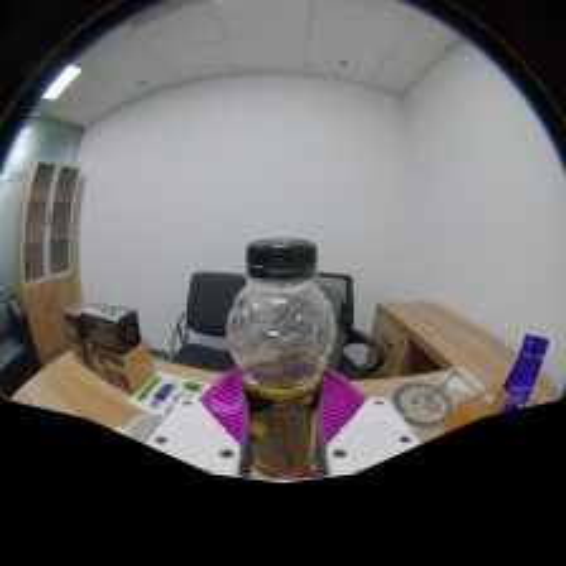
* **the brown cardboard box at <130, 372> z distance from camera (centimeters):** 32.7
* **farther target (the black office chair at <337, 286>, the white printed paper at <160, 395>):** black office chair
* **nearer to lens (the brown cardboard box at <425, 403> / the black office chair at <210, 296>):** brown cardboard box
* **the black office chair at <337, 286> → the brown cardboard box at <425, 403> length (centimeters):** 89.1
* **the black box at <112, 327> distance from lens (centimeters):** 30.5
